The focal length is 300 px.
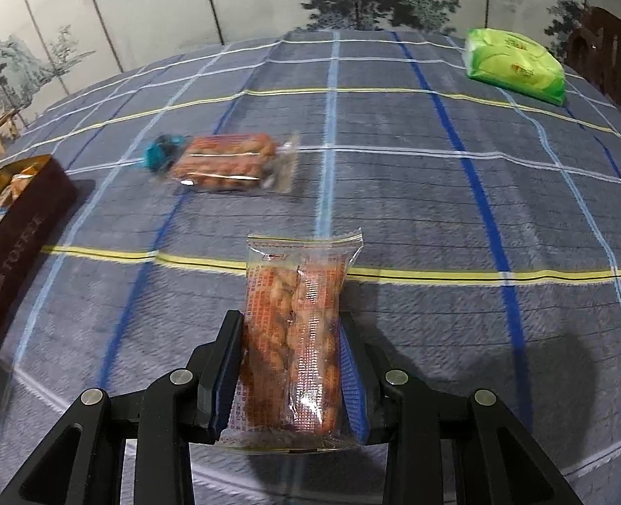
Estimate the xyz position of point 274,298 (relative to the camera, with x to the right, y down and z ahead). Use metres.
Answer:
(-0.015, 0.019, 0.124)

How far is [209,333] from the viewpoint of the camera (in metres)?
0.144

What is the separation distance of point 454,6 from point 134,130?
109.1 cm

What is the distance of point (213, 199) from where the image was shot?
20.3cm

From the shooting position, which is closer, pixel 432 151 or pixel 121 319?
pixel 121 319

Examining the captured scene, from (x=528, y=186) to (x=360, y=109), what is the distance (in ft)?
0.536

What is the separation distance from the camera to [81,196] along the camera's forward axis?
233 millimetres

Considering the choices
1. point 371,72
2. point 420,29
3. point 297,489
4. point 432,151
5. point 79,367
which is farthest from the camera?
point 420,29

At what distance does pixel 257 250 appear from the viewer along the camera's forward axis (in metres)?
0.151

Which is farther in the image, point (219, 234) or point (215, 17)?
point (215, 17)

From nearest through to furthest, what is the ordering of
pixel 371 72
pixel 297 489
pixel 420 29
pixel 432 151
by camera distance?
pixel 297 489, pixel 432 151, pixel 371 72, pixel 420 29

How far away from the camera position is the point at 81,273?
0.176 m

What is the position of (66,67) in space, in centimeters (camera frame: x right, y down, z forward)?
(-120.7, -92.6, 93.3)

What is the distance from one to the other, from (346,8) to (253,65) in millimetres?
698

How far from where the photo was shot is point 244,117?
27.0 cm

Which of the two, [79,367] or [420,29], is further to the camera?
[420,29]

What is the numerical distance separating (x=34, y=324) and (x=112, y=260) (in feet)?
0.286

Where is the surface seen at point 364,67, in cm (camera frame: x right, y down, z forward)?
(7.2, -22.9, 32.5)

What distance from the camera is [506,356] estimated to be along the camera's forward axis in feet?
0.393

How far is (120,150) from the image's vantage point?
0.897ft

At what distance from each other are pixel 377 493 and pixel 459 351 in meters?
0.074

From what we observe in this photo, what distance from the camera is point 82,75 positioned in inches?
38.64

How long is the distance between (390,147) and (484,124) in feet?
0.360
